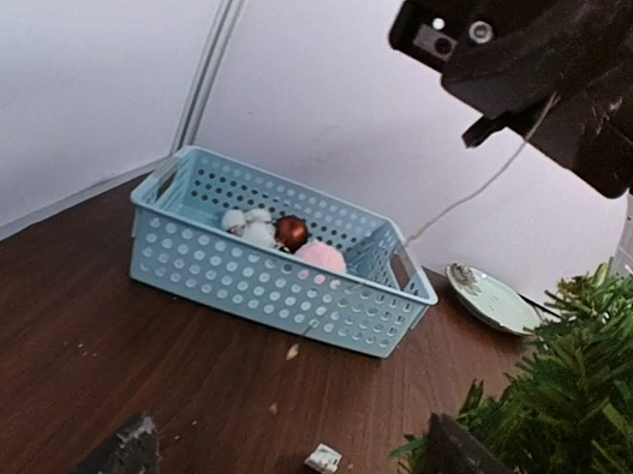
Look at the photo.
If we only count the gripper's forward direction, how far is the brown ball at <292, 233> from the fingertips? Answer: The gripper's remaining advance to be level with the brown ball at <292, 233> is 38.4 centimetres.
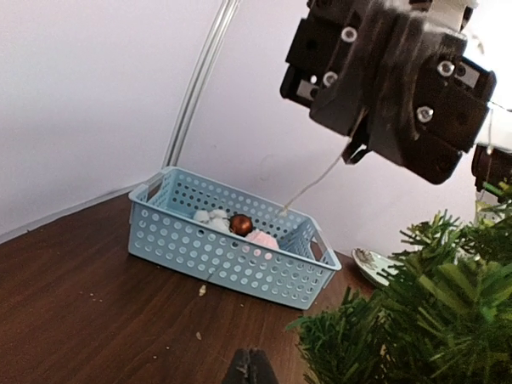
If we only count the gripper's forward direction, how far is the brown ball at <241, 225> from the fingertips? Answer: The gripper's remaining advance to be level with the brown ball at <241, 225> is 38.6 centimetres.
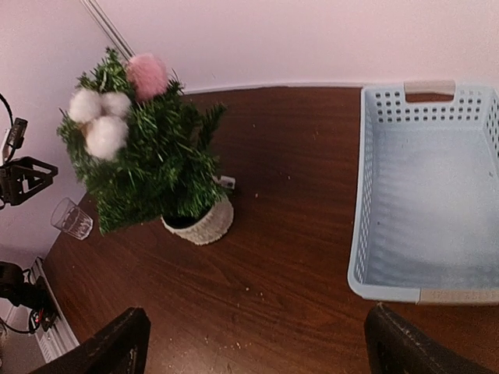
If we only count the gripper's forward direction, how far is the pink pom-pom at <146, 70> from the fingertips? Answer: The gripper's remaining advance to be level with the pink pom-pom at <146, 70> is 22.4 centimetres.
